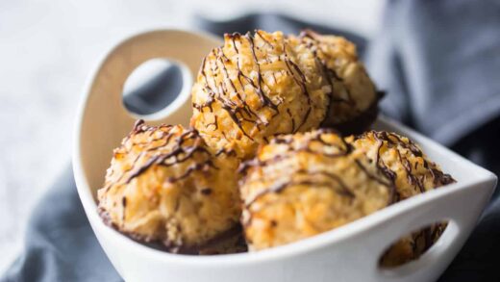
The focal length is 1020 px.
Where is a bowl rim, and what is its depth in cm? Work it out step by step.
Pixel: (283, 248)
Endpoints: (81, 199), (493, 182)
Apparent size = √((493 − 81)² + (199 − 182)²) = 412 px
Actual size ≈ 14.0 cm
Depth = focal length × actual size / apparent size = 1020 × 14.0 / 412 = 34.7 cm
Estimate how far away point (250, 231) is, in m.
0.353
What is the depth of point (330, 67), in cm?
46.5
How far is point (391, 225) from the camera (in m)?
0.344
